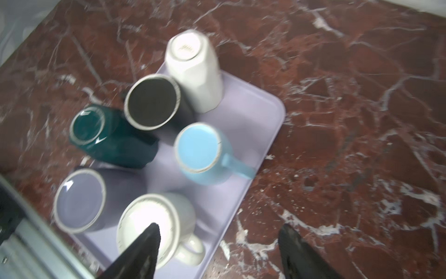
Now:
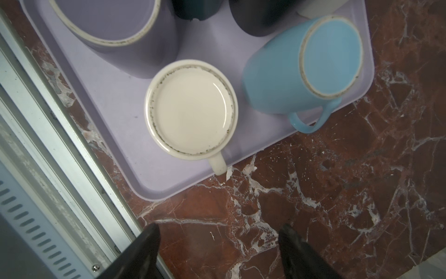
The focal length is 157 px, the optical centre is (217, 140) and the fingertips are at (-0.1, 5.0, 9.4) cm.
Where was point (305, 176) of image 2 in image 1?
[298, 207]
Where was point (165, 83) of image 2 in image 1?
[124, 225]
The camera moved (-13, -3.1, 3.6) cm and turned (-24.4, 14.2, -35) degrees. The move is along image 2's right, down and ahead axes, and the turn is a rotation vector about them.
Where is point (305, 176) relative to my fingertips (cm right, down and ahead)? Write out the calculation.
In image 1: (298, 207)
Lens distortion: small
Without the rotation = (298, 207) rotated by (24.4, -14.2, 35) degrees = (224, 155)
Shift in x = 224 - 305 = -81 px
Pixels from centre = 224 - 217 = 7 px
Depth = (focal length * move right - pixels from centre * move ahead) / shift = (157 * (-13) - 7 * 3.6) / (-81) = (-2041 - 25.2) / (-81) = -2066.2 / (-81) = 25.5 cm
Right of the camera ~ 14.4 cm
Down from the camera ~ 5.4 cm
Offset = (right, down, depth) - fingertips = (14.4, 5.4, 25.5) - (-0.1, 5.0, 9.4) = (14.5, 0.4, 16.1) cm
If I closed now, would that point be between the fingertips? no
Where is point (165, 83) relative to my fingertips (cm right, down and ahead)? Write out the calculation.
In image 1: (124, 225)
Lens distortion: small
Without the rotation = (124, 225) rotated by (24.4, -14.2, 35) degrees = (51, 75)
Shift in x = 51 - 165 = -114 px
Pixels from centre = 51 - 217 = -166 px
Depth = (focal length * move right - pixels from centre * move ahead) / shift = (157 * (-13) - (-166) * 3.6) / (-114) = (-2041 - (-597.6)) / (-114) = -1443.4 / (-114) = 12.7 cm
Right of the camera ~ -4.1 cm
Down from the camera ~ -4.3 cm
Offset = (right, down, depth) - fingertips = (-4.1, -4.3, 12.7) - (-0.1, 5.0, 9.4) = (-4.0, -9.3, 3.3) cm
If I closed now, would that point be between the fingertips? no
